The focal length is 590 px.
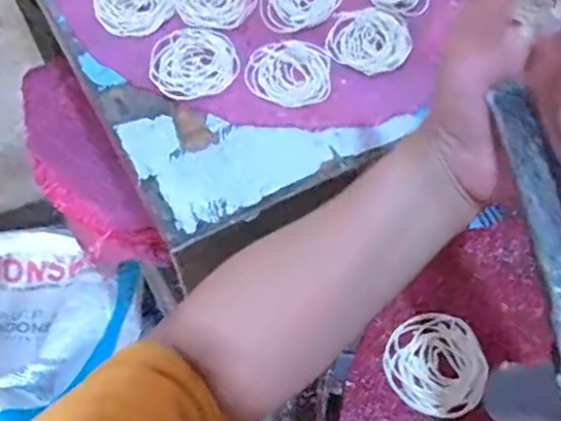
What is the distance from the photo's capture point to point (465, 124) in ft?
0.947

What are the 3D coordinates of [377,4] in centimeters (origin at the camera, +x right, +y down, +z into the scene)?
(8.7, -17.9, 53.1)

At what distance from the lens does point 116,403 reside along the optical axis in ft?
0.889

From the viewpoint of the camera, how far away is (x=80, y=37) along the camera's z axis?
19.90 inches

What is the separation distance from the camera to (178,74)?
0.488 metres

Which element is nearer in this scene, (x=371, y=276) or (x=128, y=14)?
(x=371, y=276)

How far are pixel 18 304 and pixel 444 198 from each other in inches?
52.79

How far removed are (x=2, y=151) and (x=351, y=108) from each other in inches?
39.04

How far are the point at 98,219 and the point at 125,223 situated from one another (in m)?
0.033

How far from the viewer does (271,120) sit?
474 millimetres

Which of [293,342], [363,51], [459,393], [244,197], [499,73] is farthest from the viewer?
[363,51]

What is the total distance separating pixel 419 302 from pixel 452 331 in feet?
0.104

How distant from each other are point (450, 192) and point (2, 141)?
1.141 m

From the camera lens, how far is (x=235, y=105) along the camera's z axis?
1.569ft

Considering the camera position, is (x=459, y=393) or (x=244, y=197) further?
(x=244, y=197)

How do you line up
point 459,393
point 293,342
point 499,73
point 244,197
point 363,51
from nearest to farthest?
point 499,73 → point 293,342 → point 459,393 → point 244,197 → point 363,51

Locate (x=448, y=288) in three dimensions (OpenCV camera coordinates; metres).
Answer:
(0.127, 0.060, 0.437)

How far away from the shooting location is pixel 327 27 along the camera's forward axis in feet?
1.701

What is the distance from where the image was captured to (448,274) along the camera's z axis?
0.441 m

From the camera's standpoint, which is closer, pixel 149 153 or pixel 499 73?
pixel 499 73

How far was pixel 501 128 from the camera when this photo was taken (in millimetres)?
278

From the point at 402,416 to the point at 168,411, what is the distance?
18.4cm

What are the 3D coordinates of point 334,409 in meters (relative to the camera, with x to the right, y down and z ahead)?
(0.038, 0.136, 0.393)
